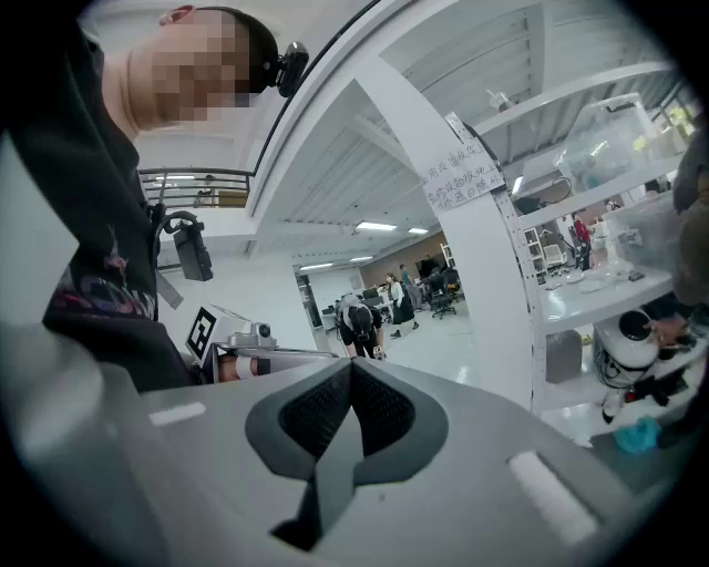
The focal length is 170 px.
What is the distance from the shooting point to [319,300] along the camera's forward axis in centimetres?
485.9

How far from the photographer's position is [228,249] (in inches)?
116.49

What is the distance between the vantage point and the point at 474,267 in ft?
1.768

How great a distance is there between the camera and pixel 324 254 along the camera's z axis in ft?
15.587

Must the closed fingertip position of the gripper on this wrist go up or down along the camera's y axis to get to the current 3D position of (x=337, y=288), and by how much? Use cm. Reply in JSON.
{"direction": "down", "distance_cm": 20.9}

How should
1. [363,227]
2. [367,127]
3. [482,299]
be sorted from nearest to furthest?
[482,299] < [367,127] < [363,227]

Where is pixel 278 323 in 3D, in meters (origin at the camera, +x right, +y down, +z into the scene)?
(-1.743, 0.987, 3.516)

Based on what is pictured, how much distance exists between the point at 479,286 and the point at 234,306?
12.683 feet

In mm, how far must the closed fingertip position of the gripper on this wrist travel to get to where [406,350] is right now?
3445

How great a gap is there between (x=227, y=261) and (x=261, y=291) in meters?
1.002

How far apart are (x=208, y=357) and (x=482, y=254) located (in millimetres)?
747

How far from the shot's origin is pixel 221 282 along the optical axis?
2.894 metres

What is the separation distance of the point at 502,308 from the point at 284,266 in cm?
420.2

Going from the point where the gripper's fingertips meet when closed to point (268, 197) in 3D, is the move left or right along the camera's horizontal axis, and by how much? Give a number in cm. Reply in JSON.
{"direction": "left", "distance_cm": 103.4}

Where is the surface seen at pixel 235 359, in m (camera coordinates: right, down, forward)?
(-0.142, 0.093, 0.161)

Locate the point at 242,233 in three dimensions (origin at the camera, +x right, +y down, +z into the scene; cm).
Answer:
(-169.9, -70.7, 216.8)

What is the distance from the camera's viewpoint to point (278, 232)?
106.18 inches

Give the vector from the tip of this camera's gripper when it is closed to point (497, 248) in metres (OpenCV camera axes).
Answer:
(0.503, -0.164, 0.367)

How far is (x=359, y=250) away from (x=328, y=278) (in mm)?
1324

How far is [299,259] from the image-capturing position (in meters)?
4.511

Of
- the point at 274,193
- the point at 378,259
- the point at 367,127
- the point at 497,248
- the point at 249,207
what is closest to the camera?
the point at 497,248

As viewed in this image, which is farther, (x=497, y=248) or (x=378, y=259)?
(x=378, y=259)

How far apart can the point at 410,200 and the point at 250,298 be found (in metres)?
4.024

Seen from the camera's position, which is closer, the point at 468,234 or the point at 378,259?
the point at 468,234

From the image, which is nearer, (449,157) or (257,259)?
(449,157)

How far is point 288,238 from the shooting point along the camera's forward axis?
3.553m

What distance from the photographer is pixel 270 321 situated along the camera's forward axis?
3.411 meters
